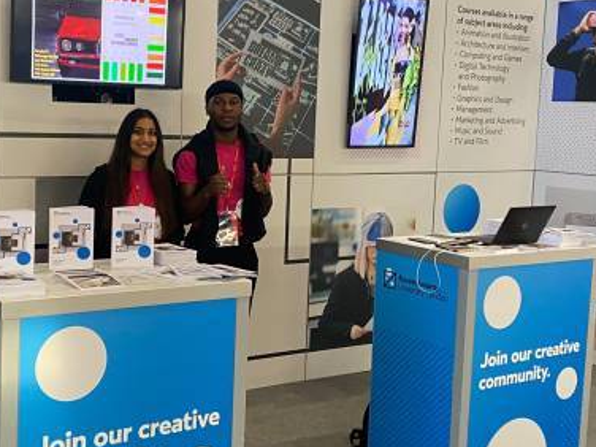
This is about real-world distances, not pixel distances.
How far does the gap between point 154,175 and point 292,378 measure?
67.3 inches

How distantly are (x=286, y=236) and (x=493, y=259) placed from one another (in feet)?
5.29

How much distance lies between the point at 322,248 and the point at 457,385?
172 centimetres

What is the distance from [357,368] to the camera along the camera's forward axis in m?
5.44

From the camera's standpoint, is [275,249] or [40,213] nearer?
[40,213]

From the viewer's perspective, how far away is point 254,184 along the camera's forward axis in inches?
167

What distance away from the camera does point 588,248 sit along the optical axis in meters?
3.96

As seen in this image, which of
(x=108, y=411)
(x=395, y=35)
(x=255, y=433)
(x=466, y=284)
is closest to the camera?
(x=108, y=411)

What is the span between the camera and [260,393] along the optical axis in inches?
192

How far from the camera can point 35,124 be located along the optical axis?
4059 mm

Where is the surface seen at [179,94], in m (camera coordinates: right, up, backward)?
(-0.60, 0.65, -4.52)

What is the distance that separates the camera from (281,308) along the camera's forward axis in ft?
16.4

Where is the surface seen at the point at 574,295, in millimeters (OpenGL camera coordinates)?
(1165, -305, -3946)

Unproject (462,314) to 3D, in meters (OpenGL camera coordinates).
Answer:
(0.63, -0.35, -3.54)

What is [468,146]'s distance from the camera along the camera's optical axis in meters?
5.82

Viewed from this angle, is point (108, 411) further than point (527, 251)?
No

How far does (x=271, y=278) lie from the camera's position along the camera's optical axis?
16.2 ft

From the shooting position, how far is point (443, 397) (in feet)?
12.0

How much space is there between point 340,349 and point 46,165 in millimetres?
2116

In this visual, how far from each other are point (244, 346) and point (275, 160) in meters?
2.00

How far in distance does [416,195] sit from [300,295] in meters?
1.03

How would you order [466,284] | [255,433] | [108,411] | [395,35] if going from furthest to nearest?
[395,35]
[255,433]
[466,284]
[108,411]

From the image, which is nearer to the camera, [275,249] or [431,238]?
[431,238]
